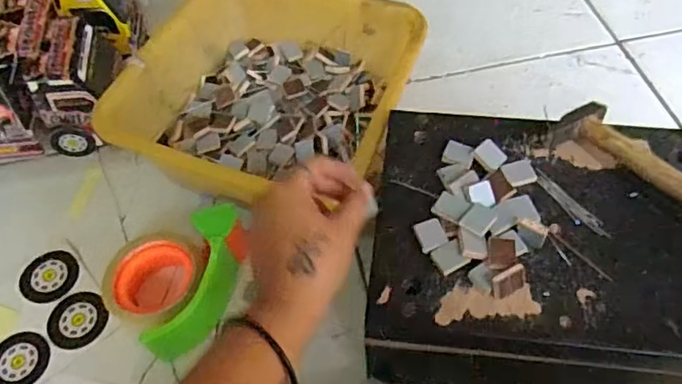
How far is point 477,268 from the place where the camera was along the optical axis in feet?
1.371

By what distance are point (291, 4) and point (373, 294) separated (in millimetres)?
411

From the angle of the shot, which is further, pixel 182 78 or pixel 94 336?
pixel 182 78

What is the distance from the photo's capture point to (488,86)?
702 mm

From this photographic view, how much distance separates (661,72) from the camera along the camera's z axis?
69.8cm

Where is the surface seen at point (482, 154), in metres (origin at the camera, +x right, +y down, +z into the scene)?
(0.118, -0.031, 0.471)

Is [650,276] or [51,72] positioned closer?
[650,276]

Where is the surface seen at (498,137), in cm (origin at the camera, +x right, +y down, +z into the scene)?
(13.6, -4.7, 49.0)

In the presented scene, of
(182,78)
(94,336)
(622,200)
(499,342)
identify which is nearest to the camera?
(499,342)

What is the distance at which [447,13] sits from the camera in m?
0.797

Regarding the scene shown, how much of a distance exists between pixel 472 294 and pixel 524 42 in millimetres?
457

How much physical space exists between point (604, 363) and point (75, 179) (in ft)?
1.893

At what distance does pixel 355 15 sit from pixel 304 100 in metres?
0.113

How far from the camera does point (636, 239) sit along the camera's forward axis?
16.95 inches

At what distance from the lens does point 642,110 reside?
668 mm

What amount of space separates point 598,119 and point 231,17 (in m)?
0.447

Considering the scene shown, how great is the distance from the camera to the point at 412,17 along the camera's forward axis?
0.602 m

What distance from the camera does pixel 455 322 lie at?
406 millimetres

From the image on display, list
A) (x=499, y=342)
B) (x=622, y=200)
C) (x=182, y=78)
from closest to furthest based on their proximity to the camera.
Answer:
(x=499, y=342) < (x=622, y=200) < (x=182, y=78)

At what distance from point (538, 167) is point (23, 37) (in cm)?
49.5

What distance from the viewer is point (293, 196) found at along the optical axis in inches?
14.57

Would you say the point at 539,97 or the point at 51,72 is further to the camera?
the point at 539,97

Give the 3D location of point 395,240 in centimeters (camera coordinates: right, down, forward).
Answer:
(4.2, 3.7, 44.0)
